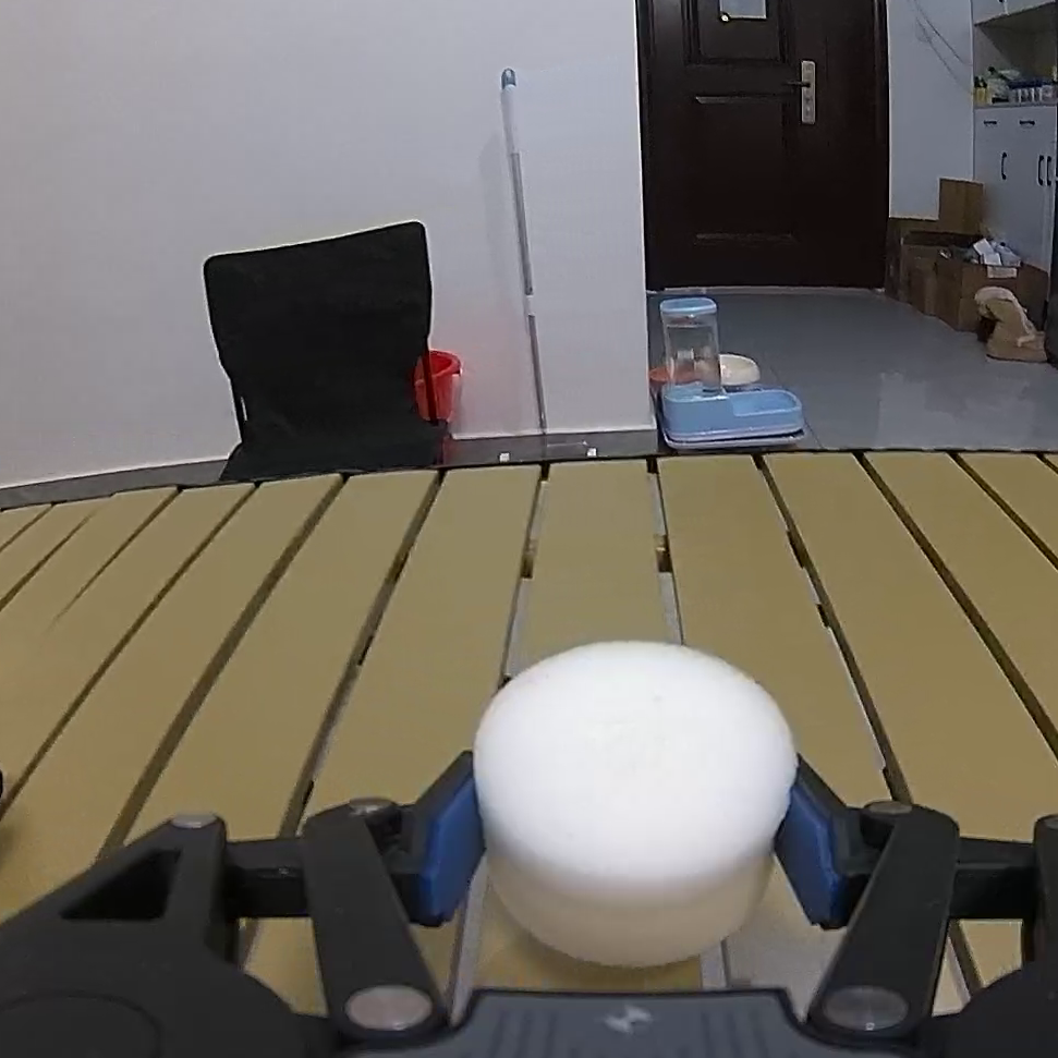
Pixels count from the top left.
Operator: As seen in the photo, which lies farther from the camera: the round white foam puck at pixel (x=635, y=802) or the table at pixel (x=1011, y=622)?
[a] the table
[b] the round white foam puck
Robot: [a]
